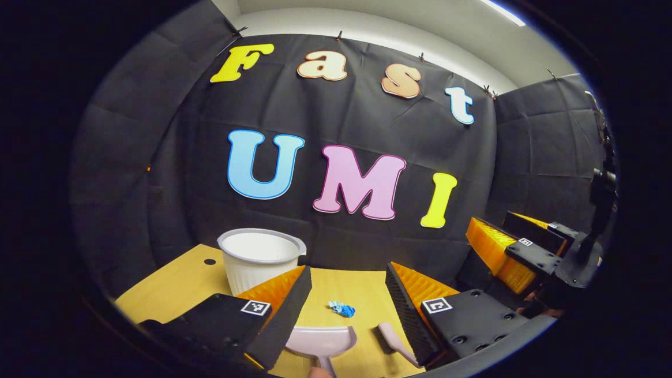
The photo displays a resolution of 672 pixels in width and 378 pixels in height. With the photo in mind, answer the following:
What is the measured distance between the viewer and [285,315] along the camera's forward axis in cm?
7.8

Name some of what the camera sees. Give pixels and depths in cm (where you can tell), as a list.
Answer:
- white ribbed garbage bin [261,259]
- blue crumpled trash [342,309]: 48.8 cm
- matching pink broom [395,340]
- wooden desktop [177,284]

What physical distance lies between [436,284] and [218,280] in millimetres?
745

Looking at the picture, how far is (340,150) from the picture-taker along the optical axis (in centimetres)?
75.2

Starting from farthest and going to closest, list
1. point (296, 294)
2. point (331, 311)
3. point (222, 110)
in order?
point (222, 110) → point (331, 311) → point (296, 294)

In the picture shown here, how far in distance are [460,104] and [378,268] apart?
1.124 meters

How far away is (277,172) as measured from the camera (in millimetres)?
731

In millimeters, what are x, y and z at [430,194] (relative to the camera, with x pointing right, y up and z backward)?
(444, -31, -793)

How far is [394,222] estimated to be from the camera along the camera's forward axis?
0.790 meters

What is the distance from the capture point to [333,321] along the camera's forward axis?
434mm

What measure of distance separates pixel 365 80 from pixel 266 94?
0.475 meters

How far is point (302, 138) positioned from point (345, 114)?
0.726ft

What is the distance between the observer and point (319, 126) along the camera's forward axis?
2.433 feet

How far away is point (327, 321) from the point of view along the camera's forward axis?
16.99 inches

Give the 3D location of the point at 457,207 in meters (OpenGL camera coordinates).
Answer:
(0.633, -0.109, -0.808)

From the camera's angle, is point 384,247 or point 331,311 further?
point 384,247

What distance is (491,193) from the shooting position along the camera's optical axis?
81.8 cm

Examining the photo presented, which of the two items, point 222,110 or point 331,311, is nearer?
point 331,311
